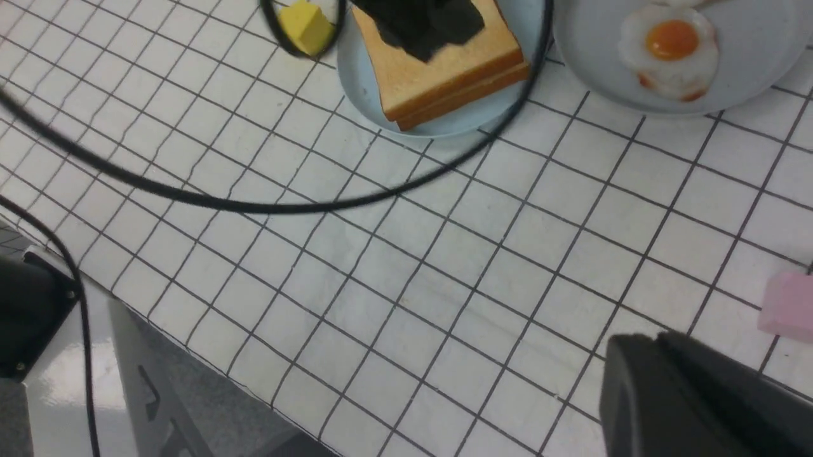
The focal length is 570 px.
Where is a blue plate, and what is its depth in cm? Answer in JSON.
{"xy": [484, 110], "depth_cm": 47.9}
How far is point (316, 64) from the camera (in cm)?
54.2
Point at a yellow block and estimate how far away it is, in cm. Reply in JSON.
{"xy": [306, 24], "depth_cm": 51.0}
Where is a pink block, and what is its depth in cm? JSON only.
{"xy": [786, 316], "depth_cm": 35.0}
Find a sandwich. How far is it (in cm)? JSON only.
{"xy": [424, 89], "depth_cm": 45.5}
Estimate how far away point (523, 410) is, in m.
0.405
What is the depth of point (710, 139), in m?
0.430
